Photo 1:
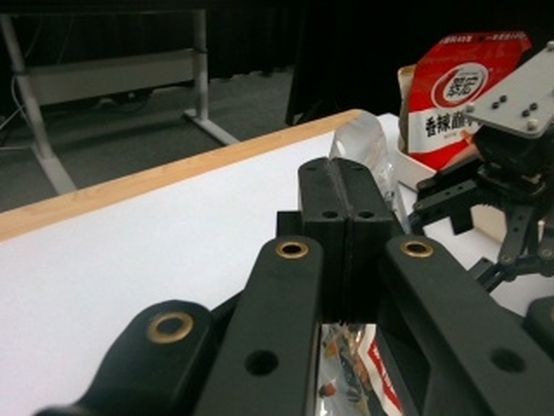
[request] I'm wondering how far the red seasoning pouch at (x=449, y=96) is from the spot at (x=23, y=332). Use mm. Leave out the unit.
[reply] 536
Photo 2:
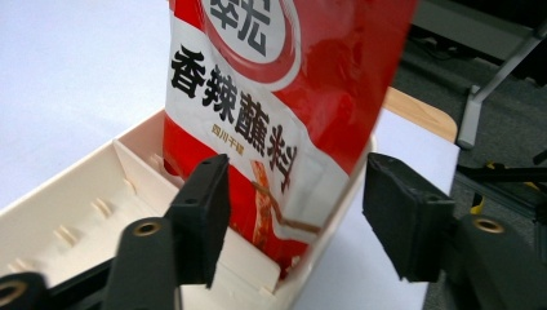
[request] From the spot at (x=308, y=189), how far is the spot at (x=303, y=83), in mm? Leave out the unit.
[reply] 41
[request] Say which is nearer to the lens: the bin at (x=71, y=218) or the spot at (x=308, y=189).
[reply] spot at (x=308, y=189)
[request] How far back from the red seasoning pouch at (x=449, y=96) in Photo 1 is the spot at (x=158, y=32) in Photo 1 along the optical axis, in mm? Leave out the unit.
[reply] 1472
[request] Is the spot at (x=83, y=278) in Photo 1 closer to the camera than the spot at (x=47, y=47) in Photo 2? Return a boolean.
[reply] false
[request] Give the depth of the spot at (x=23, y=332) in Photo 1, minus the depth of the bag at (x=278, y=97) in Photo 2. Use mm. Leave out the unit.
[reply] 207
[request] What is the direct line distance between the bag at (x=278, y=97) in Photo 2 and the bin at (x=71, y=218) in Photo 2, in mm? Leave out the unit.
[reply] 160
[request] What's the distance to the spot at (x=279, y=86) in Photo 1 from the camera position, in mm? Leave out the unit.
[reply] 2693
